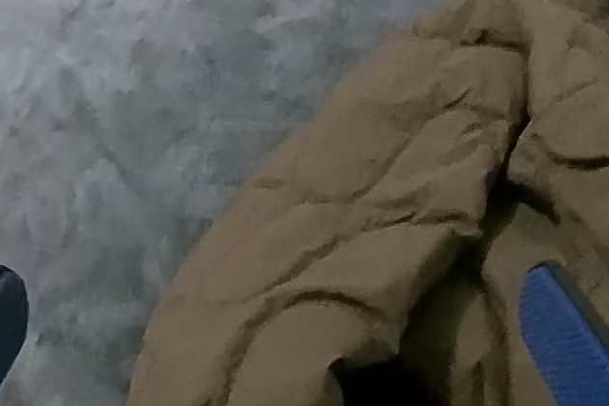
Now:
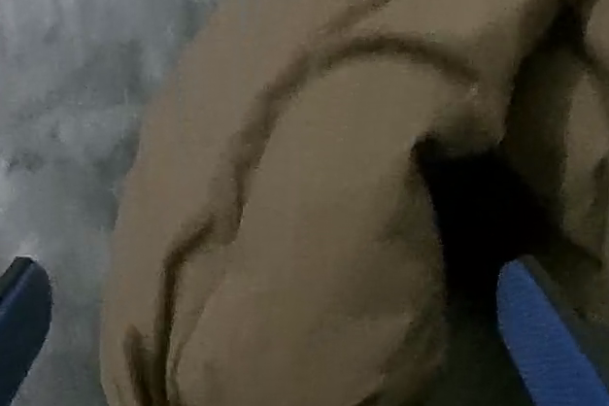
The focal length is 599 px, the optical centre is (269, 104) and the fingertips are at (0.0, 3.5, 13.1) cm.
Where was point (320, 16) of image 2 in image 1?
[285, 256]
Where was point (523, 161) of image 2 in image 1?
[420, 361]
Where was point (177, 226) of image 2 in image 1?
[186, 403]
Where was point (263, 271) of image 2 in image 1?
out of view
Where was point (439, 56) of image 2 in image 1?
[358, 302]
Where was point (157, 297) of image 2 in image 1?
out of view
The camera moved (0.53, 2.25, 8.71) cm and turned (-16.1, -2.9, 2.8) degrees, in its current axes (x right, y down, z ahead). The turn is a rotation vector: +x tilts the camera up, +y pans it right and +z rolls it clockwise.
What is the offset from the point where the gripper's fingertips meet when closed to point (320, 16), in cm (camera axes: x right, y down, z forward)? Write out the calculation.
Same point in image 1: (285, 256)
Lens distortion: too large to triangulate
Estimated depth ≈ 18.0 cm
Right of the camera = (x − centre x) × depth ÷ focal length = (320 − 269) × 18.0 ÷ 599 = 1.5 cm
Down from the camera = (y − centre y) × depth ÷ focal length = (16 − 104) × 18.0 ÷ 599 = -2.6 cm
From the fingertips = (right, down, depth) − fingertips = (1.5, -2.6, 18.0) − (0.0, 3.5, 13.1) = (1.5, -6.1, 4.9) cm
Between the fingers? no
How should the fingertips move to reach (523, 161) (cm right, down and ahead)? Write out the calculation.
Same point in image 1: (420, 361)
Lens distortion: large, but it has little effect on this depth
Without the rotation = (420, 361) rotated by (16.1, 2.9, -2.8) degrees = (448, 173)
Disparity in x = 448 − 523 = -75 px
Pixels from centre = 448 − 269 = 179 px
Depth = (focal length × move right − pixels from centre × move ahead) ÷ disparity = (599 × 0.53 − 179 × 8.71) ÷ (-75) = (317.47 − 1559.09) ÷ (-75) = -1241.62 ÷ (-75) = 16.6 cm
Right of the camera ≈ 7.5 cm
Down from the camera ≈ 1.7 cm
From the fingertips = (right, down, depth) − fingertips = (7.5, 1.7, 16.6) − (0.0, 3.5, 13.1) = (7.5, -1.8, 3.5) cm
Between the fingers? no
